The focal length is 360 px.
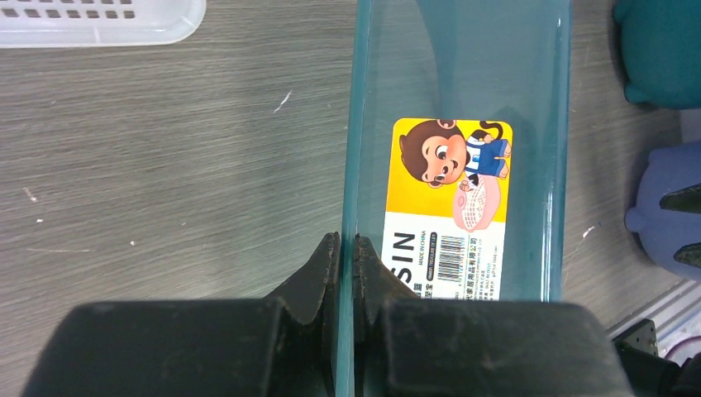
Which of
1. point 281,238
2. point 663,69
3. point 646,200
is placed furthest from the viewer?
point 646,200

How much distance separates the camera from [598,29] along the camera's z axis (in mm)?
492

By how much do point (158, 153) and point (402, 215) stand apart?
0.660ft

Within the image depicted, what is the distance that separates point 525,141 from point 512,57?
0.131 feet

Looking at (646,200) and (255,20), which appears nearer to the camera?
(255,20)

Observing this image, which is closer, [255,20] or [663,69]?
[255,20]

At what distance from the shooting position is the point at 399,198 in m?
0.157

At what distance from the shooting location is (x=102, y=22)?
9.30 inches

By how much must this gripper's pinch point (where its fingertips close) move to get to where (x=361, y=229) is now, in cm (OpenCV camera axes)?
(0.7, -0.5, 0.8)

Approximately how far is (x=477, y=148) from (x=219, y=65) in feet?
0.721

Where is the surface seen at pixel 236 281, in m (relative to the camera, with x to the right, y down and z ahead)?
(-0.092, 0.065, 0.289)

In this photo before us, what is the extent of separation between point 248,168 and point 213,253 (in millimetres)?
73

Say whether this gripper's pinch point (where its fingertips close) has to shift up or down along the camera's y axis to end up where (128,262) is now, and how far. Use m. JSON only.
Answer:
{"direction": "down", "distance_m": 0.027}

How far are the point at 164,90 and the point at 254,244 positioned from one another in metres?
0.136

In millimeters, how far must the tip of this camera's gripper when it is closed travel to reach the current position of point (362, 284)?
58

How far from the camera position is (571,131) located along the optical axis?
0.470m

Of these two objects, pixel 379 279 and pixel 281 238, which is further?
pixel 281 238

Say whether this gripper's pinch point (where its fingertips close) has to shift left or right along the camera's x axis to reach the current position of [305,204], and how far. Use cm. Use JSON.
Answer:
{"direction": "left", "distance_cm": 3.7}

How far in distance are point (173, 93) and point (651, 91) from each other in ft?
1.973

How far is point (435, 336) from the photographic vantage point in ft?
0.106

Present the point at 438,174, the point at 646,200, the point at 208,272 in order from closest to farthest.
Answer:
the point at 438,174, the point at 208,272, the point at 646,200

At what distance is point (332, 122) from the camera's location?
0.323 meters

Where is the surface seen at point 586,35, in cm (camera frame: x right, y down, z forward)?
(32.3, -22.5, 48.2)

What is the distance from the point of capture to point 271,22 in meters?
0.298

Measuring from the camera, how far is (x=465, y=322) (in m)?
0.033

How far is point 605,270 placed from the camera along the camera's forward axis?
0.509 meters

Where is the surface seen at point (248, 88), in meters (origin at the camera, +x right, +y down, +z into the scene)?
(-0.083, -0.091, 0.291)
